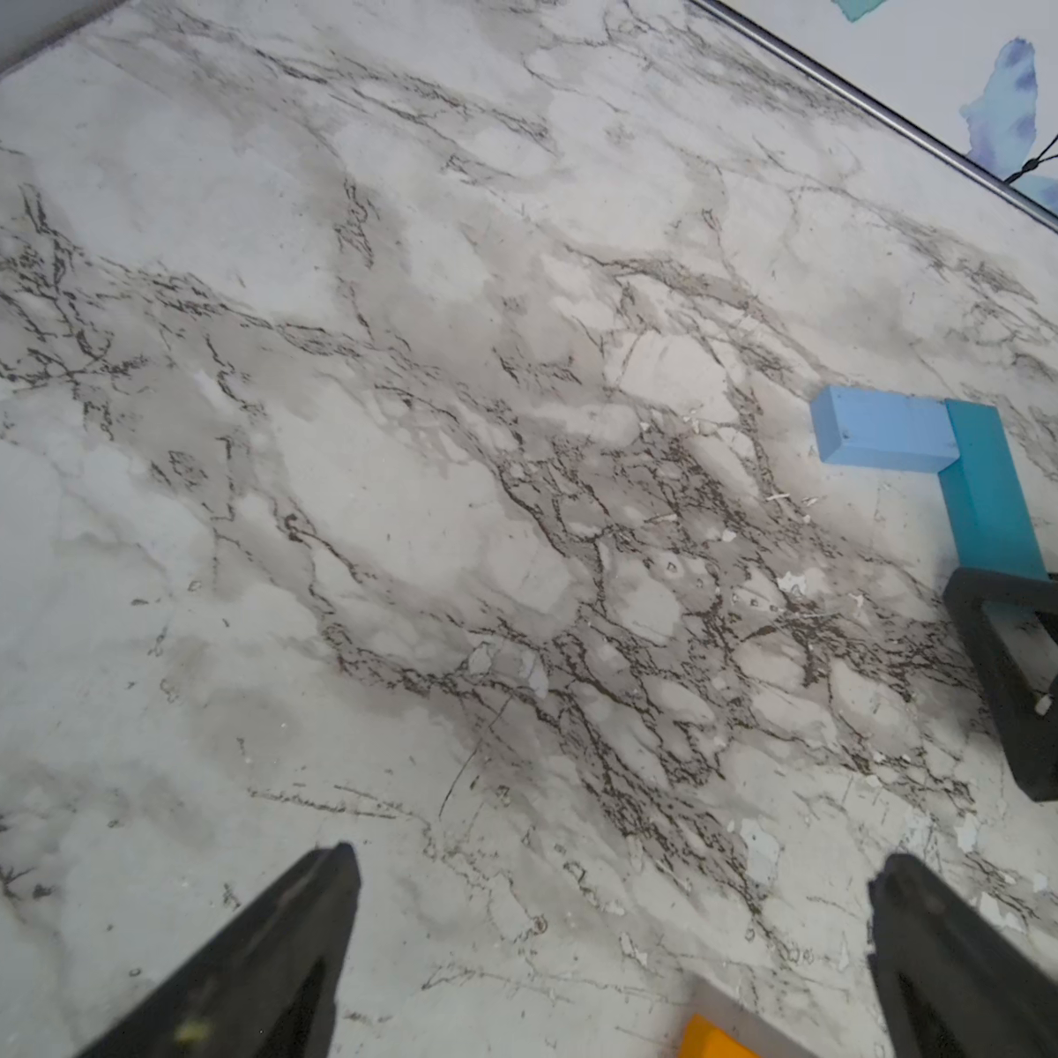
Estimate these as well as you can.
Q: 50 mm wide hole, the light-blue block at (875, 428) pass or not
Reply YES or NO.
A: YES
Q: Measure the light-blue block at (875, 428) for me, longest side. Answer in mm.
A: 64
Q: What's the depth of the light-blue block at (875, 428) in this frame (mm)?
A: 250
